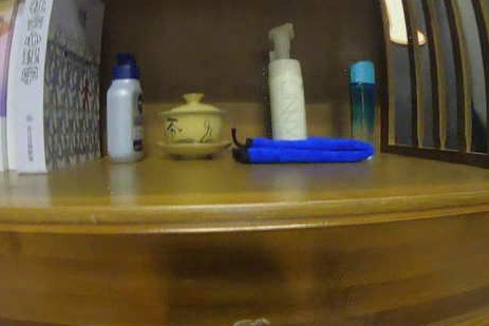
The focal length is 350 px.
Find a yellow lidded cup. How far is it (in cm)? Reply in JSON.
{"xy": [192, 123], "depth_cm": 35.7}
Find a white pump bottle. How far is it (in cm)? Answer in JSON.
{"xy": [286, 85], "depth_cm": 39.6}
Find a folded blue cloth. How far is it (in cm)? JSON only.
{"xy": [305, 151], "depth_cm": 33.0}
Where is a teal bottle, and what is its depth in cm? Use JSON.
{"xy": [362, 100], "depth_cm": 39.9}
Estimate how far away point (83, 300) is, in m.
0.147
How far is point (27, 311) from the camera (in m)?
0.145
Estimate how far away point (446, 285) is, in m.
0.167
